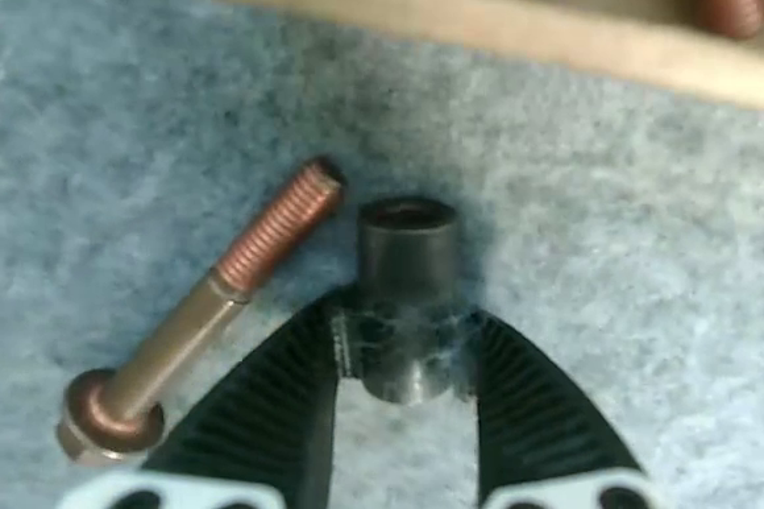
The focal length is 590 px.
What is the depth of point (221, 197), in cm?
10.9
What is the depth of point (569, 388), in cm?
9.6
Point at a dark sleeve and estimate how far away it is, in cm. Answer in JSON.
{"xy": [406, 273], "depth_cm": 9.9}
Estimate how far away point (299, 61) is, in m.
0.101
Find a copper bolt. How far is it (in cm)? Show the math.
Position in the image: (212, 303)
Edges: (68, 456), (339, 202)
Size in pixels = √((339 - 68)² + (456 - 202)²) = 371 px
Actual size ≈ 7.1 cm
Distance = focal length · actual size / size in pixels = 590 · 7.1 / 371 = 11.3 cm
